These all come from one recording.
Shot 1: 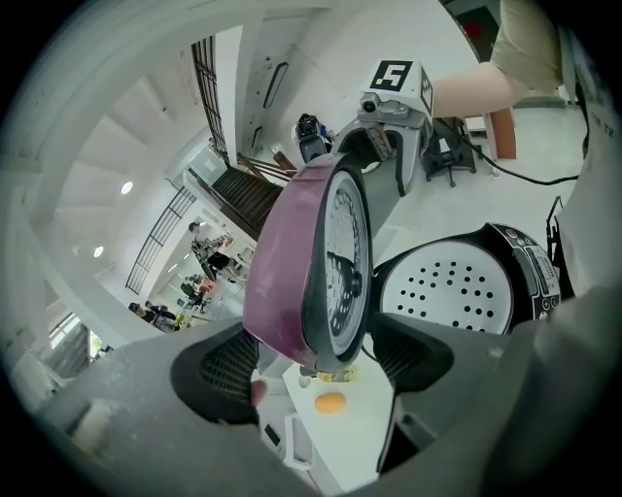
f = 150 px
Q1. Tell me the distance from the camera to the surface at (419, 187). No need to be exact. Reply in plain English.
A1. Roughly 1.6 m from the viewpoint.

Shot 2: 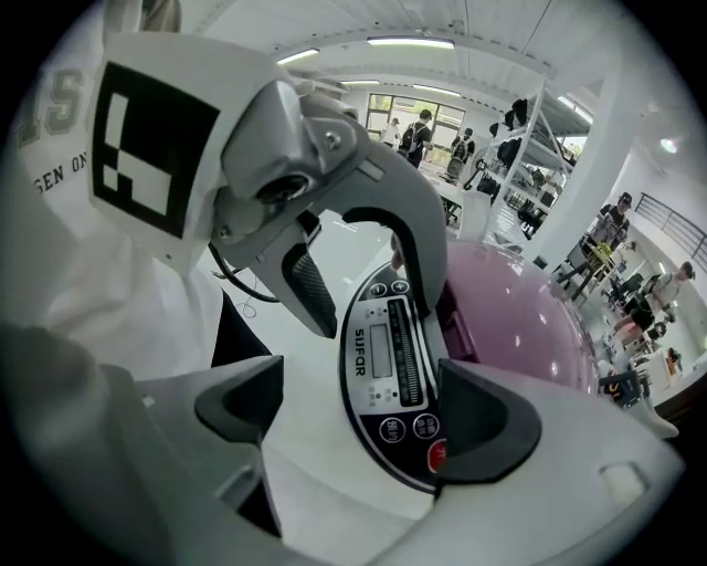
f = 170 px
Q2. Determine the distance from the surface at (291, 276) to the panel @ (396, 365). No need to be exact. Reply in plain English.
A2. Estimated: 0.1 m.

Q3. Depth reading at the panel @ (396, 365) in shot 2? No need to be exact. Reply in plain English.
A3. About 0.1 m.

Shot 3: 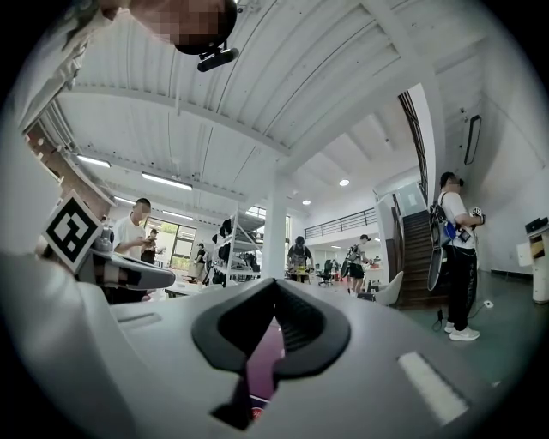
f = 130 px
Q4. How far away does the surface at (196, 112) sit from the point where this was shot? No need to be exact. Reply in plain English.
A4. Somewhere near 1.2 m.

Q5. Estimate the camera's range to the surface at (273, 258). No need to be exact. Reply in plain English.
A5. It's roughly 1.6 m from the lens.

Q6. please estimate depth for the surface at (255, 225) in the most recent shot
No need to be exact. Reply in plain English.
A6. Somewhere near 2.3 m.

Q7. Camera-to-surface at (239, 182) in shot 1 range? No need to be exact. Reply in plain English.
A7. 4.2 m, roughly.

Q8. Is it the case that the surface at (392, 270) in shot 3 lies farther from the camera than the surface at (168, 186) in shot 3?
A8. Nope

